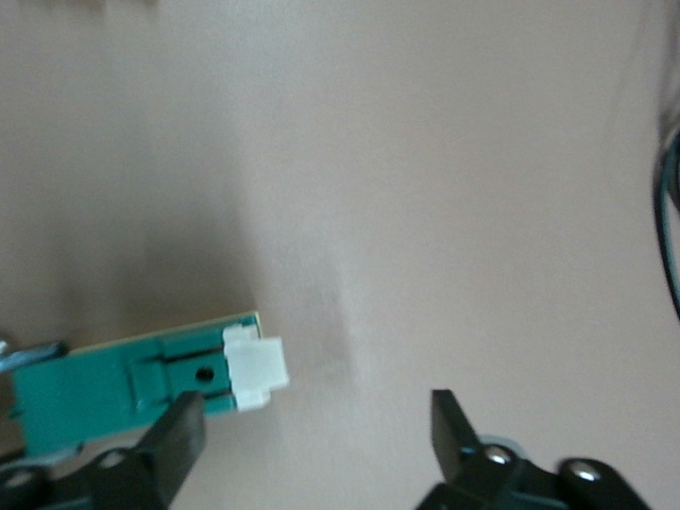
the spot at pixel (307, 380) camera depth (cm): 25.7
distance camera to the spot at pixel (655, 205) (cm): 32.2
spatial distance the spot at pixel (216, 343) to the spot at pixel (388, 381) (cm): 12.0
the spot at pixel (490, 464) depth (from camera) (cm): 10.3
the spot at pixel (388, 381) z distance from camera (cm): 26.8
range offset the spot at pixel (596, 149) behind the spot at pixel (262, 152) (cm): 5.3
